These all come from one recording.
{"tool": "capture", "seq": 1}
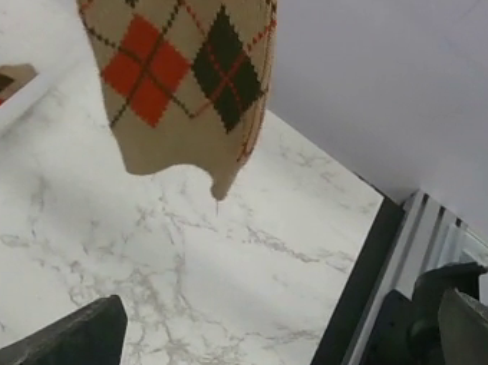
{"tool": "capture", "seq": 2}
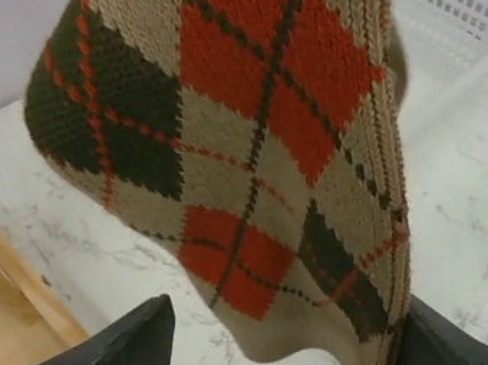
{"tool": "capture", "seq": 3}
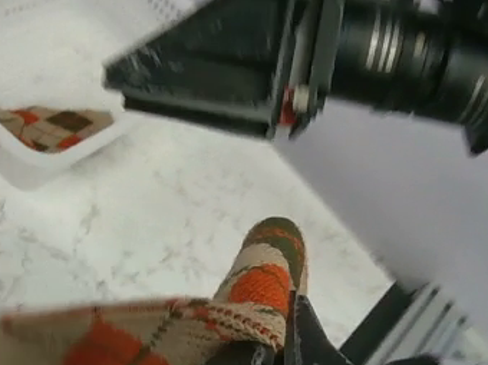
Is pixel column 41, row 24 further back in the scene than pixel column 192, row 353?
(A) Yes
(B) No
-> (A)
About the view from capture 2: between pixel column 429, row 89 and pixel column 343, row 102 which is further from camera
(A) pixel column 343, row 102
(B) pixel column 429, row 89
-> (B)
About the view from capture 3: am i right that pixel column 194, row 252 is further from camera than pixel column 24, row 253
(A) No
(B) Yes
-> (B)
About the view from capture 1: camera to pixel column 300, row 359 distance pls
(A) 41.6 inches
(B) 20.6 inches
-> (B)
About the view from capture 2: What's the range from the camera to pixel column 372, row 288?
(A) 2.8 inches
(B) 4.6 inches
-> (B)
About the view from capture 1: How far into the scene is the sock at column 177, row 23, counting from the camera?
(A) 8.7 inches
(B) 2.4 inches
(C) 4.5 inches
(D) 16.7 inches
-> (A)
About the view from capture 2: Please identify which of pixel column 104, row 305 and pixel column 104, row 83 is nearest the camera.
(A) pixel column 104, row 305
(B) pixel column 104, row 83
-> (B)
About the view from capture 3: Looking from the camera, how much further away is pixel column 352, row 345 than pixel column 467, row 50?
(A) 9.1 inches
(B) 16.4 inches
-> (B)
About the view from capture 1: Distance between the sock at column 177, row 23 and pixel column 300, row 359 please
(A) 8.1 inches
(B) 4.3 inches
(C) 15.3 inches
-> (C)
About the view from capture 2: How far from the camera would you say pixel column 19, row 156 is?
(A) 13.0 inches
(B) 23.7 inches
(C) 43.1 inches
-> (B)
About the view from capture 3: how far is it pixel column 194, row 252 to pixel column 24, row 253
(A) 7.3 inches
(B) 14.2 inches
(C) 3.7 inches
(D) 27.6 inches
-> (A)
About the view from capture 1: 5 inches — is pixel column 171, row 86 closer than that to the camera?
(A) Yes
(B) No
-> (B)
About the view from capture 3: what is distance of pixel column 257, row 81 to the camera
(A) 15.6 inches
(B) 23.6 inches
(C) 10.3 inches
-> (C)
